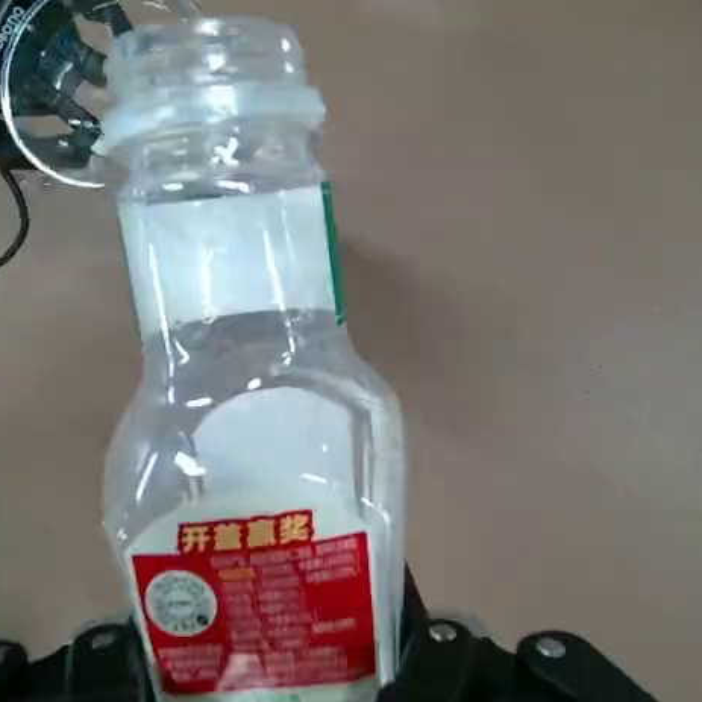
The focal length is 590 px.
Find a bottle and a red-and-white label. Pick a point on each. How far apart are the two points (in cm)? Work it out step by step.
Bottle: pixel (253, 488), depth ≈ 9.9 cm
Red-and-white label: pixel (256, 605), depth ≈ 10.1 cm
Offset across the image ≈ 2.1 cm
Depth offset = 10.1 - 9.9 = 0.2 cm
Total distance = √(offset across the image² + depth offset²) = √(2.1² + 0.2²) = 2.1 cm
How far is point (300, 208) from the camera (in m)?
0.105
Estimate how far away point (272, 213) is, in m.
0.103
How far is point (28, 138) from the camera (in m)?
0.323
